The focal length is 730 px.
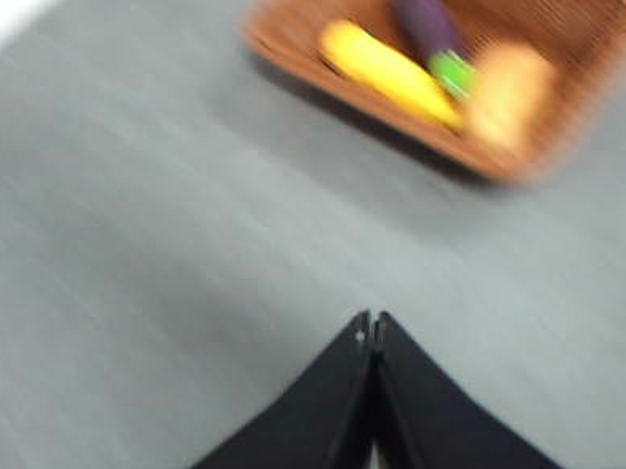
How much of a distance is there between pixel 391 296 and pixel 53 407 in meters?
0.25

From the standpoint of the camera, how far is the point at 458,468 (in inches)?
3.16

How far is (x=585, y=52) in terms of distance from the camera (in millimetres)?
572

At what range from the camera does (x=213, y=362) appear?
1.730 ft

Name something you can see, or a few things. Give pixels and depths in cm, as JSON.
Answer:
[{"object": "basket", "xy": [554, 133], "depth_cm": 49.3}]

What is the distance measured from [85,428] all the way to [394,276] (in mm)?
238

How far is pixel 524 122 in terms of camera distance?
53.2cm

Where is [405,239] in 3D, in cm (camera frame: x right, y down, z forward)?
(6.9, 0.4, 53.8)

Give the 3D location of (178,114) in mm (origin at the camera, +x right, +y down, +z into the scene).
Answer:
(-122, -110, 669)

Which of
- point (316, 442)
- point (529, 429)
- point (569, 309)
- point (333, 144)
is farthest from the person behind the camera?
point (333, 144)

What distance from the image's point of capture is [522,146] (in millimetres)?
524

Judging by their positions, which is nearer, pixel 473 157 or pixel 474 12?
pixel 473 157

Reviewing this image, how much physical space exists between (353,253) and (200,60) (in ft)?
0.91

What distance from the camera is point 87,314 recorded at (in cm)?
57.8

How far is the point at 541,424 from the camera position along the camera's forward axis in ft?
1.46

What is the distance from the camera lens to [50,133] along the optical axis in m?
0.70

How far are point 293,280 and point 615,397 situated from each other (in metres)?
0.23

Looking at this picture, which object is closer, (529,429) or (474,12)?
(529,429)
